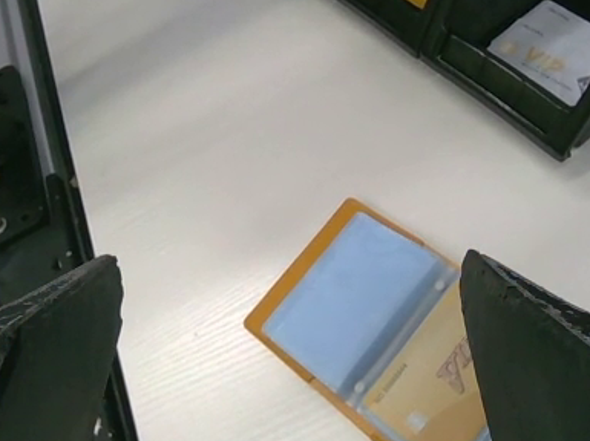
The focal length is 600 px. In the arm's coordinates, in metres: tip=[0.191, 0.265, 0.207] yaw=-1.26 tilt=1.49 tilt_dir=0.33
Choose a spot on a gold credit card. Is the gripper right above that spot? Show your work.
Gold credit card: at (425, 397)
Where the gripper would land: (392, 437)
Gap right in the picture ≈ 0.018 m
Gap up in the picture ≈ 0.018 m
Picture right, in the arm's axes = (cos(yaw), sin(yaw)) = (cos(-1.26), sin(-1.26)) = (0.306, -0.952)
Picture up, in the arm's axes = (-sin(yaw), cos(yaw)) = (0.952, 0.306)
Move = gap right · picture right + gap up · picture up = 0.018 · (0.306, -0.952) + 0.018 · (0.952, 0.306) = (0.023, -0.012) m
Target = tip + move = (0.191, 0.265) + (0.023, -0.012) = (0.214, 0.253) m
Distance to move = √(0.023² + (-0.012)²) = 0.026 m
Lined up (within 0.02 m)? 0.026 ≥ 0.02, so no
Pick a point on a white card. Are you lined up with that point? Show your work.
White card: at (550, 45)
Where the gripper would land: (392, 437)
Gap right in the picture ≈ 0.128 m
Gap up in the picture ≈ 0.238 m
Picture right, in the arm's axes = (cos(yaw), sin(yaw)) = (cos(-1.26), sin(-1.26)) = (0.306, -0.952)
Picture up, in the arm's axes = (-sin(yaw), cos(yaw)) = (0.952, 0.306)
Move = gap right · picture right + gap up · picture up = 0.128 · (0.306, -0.952) + 0.238 · (0.952, 0.306) = (0.266, -0.049) m
Target = tip + move = (0.191, 0.265) + (0.266, -0.049) = (0.457, 0.216) m
Distance to move = √(0.266² + (-0.049)²) = 0.270 m
Lined up (within 0.02 m)? 0.270 ≥ 0.02, so no
